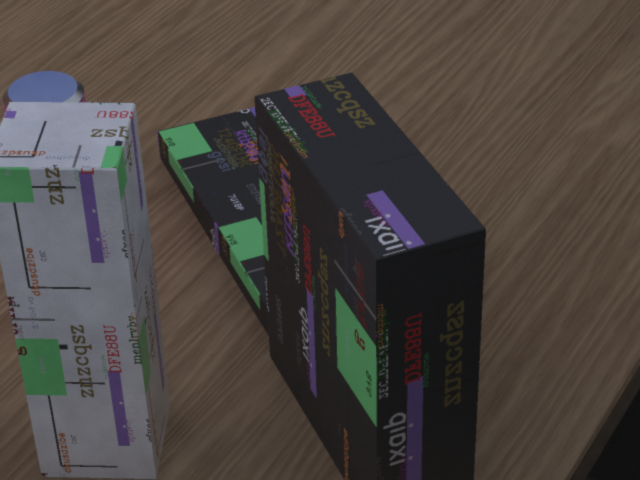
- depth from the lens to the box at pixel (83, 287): 830 mm
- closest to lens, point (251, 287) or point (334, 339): point (334, 339)
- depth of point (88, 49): 1317 mm
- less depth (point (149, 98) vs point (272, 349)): point (272, 349)
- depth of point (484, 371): 985 mm
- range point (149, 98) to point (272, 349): 338 mm
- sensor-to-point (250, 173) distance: 1121 mm
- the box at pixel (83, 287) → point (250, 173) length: 309 mm
